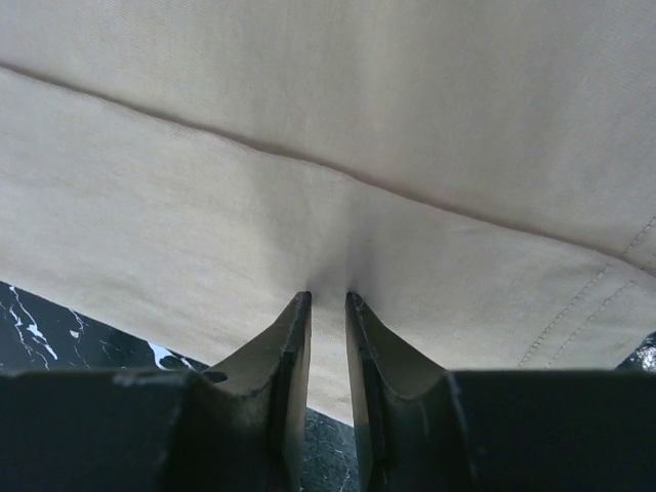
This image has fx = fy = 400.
How far back from the lens is the spot at [202, 185]? I need it in cm. Leave out the unit. 14.2
In terms of depth, which comes first from the camera: the spot at [330, 149] or the spot at [79, 132]? spot at [330, 149]
The spot at [262, 375] further away than the spot at [172, 272]? No
What's the distance from my viewpoint to the spot at [569, 174]? I need it in cm. Leave out the unit. 10.8
